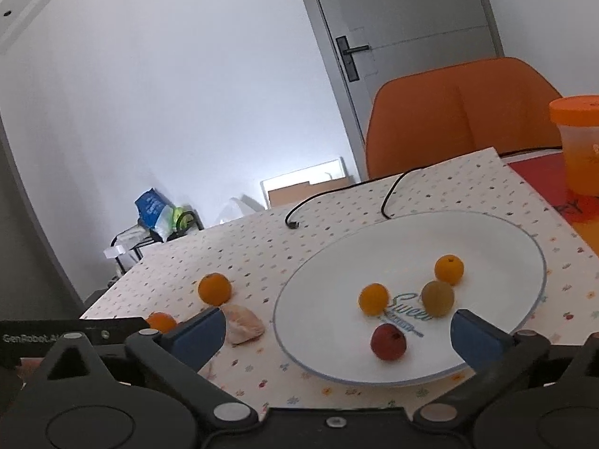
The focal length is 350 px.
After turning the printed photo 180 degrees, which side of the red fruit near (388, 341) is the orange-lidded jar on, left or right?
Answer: left
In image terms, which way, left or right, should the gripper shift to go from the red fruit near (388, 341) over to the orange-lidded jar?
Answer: right
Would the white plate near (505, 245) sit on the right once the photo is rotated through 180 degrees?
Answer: no
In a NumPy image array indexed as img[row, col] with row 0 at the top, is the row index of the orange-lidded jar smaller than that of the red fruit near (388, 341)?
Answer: yes
